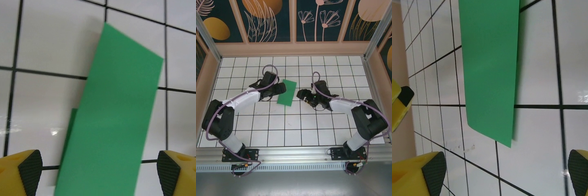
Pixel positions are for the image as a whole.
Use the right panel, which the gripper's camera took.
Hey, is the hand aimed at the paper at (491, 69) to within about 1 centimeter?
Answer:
No.
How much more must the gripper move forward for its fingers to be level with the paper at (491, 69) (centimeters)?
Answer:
Approx. 13.0 centimeters.
